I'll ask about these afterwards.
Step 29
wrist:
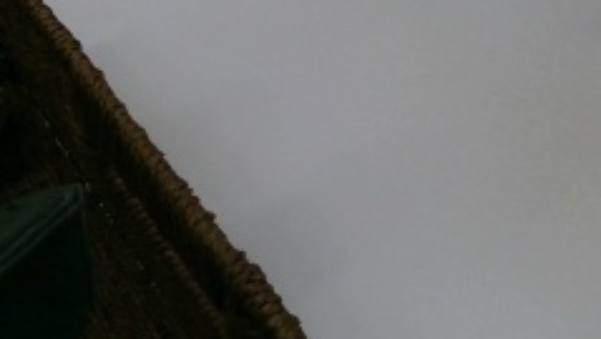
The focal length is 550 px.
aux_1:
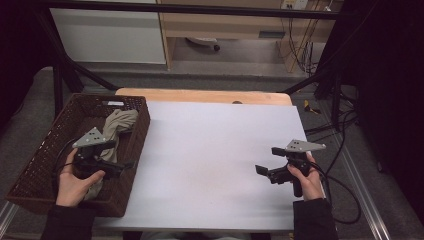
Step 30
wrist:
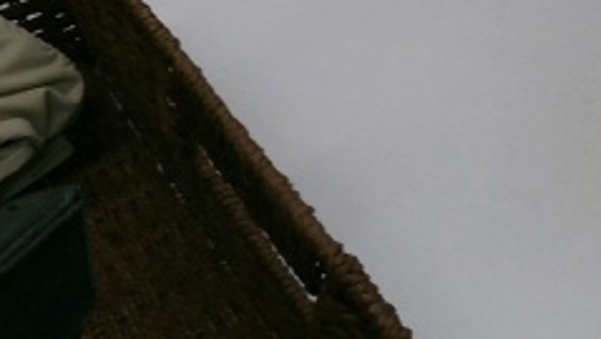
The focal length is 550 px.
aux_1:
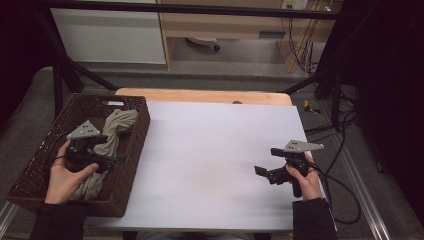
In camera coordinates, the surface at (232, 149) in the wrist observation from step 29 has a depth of 296 millimetres.
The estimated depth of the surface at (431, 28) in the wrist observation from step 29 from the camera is 367 millimetres.
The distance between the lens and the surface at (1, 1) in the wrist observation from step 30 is 271 millimetres.
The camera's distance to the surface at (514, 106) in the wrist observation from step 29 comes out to 329 millimetres.
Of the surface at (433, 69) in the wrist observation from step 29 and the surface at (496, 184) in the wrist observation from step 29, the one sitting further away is the surface at (433, 69) in the wrist observation from step 29.
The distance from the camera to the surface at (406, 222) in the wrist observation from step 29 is 277 millimetres.
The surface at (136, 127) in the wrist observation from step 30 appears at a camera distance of 288 millimetres.
